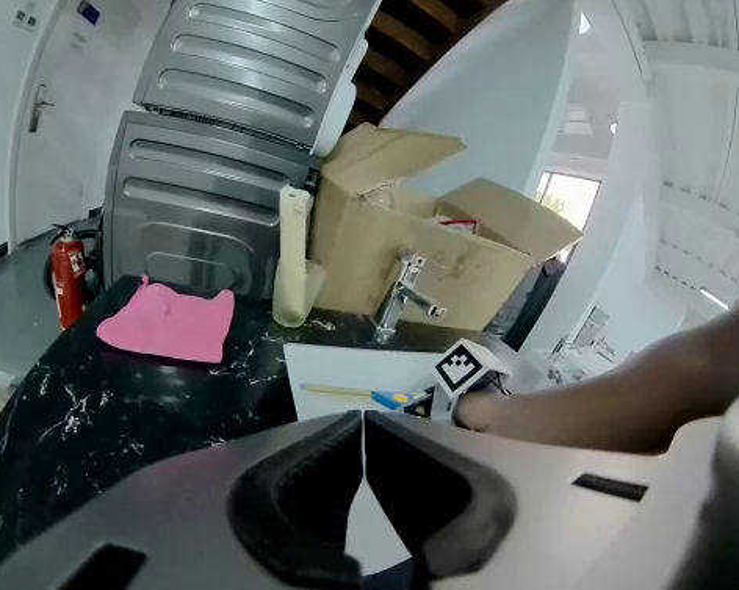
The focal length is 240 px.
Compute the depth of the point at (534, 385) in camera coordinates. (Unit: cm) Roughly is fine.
51cm
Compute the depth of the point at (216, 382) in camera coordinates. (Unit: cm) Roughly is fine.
21cm
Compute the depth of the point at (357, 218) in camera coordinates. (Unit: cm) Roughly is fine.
44cm
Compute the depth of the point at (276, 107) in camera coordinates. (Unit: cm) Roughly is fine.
45cm
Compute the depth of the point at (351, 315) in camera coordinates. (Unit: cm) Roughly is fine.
49cm
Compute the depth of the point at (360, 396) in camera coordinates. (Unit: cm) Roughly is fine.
30cm
